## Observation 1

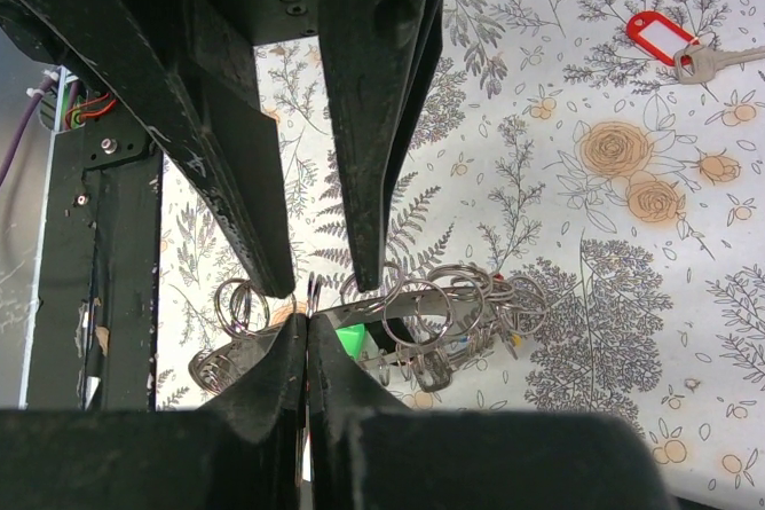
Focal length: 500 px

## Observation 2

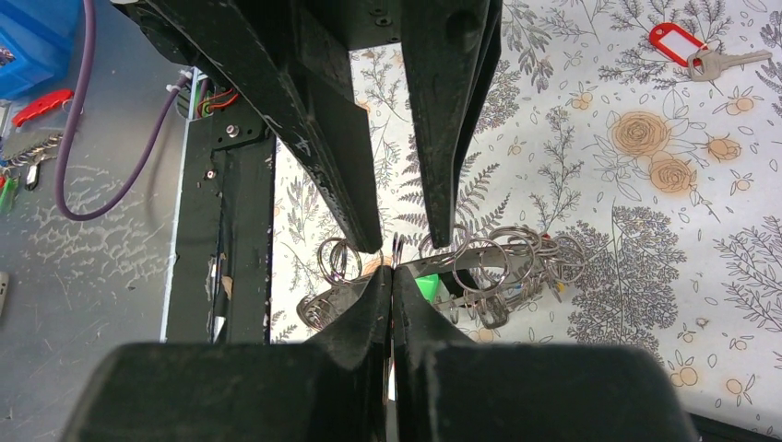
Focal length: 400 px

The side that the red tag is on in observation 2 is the right.
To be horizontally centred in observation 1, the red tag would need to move left.
